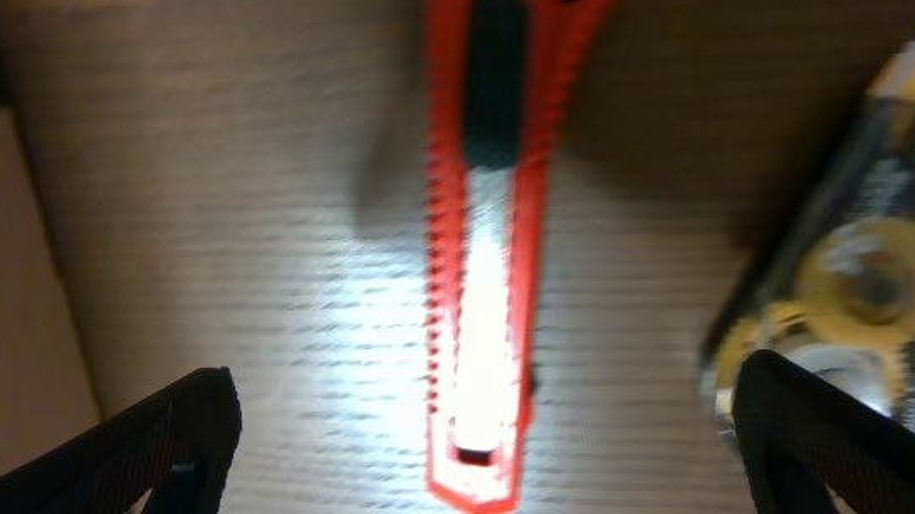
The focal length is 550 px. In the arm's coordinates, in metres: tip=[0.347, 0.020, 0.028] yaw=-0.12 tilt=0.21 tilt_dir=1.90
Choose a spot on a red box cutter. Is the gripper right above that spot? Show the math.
Red box cutter: at (497, 212)
Where the gripper would land: (480, 321)
Offset right in the picture ≈ 0.003 m
Offset up in the picture ≈ 0.027 m
Picture right, in the arm's axes = (cos(yaw), sin(yaw)) = (cos(-0.12), sin(-0.12)) = (0.993, -0.120)
Picture up, in the arm's axes = (-sin(yaw), cos(yaw)) = (0.120, 0.993)
Move = offset right × picture right + offset up × picture up = 0.003 × (0.993, -0.120) + 0.027 × (0.120, 0.993) = (0.006, 0.026) m
New position = tip + move = (0.347, 0.020) + (0.006, 0.026) = (0.353, 0.046) m
Length of the move = √(0.006² + 0.026²) = 0.027 m
Lined up (within 0.02 m)? 0.027 ≥ 0.02, so no
